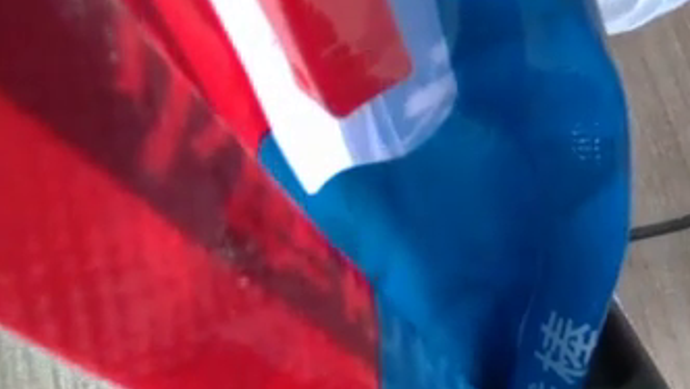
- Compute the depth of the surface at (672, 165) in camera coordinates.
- The surface at (672, 165) has a depth from the camera of 26.8 cm.
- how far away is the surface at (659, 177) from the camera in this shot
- From the lens, the surface at (659, 177) is about 26.6 cm away.
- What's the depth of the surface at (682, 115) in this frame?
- The scene depth at the surface at (682, 115) is 27.6 cm.
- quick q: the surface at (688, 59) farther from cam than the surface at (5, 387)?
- Yes
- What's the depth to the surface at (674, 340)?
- As far as I can tell, the surface at (674, 340) is 24.4 cm from the camera.
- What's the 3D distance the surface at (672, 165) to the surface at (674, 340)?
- The real-world distance between the surface at (672, 165) and the surface at (674, 340) is approximately 7.1 cm.
